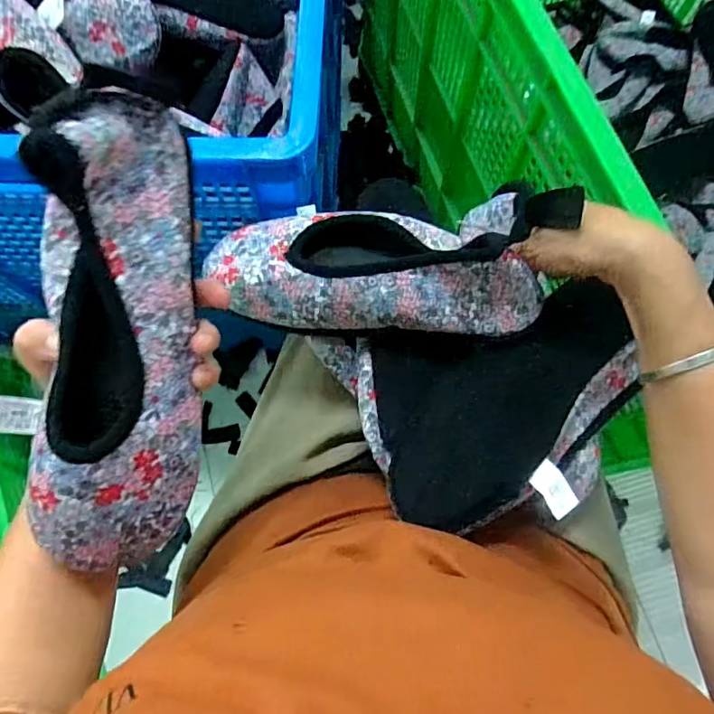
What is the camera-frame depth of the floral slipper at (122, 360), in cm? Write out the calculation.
Edge pixels: (107, 90), (116, 567)
Actual size parallel to the image plane ~ 25.3 cm
Size in pixels = sqrt((116 - 107)**2 + (567 - 90)**2) = 477 px
Focal length ~ 540 px
Depth = focal length * actual size / size in pixels = 540 * 25.3 / 477 = 28.6 cm
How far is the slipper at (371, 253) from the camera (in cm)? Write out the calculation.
Edge pixels: (203, 272), (577, 227)
Actual size parallel to the image plane ~ 28.2 cm
Size in pixels = sqrt((577 - 203)**2 + (272 - 227)**2) = 377 px
Depth = focal length * actual size / size in pixels = 540 * 28.2 / 377 = 40.4 cm
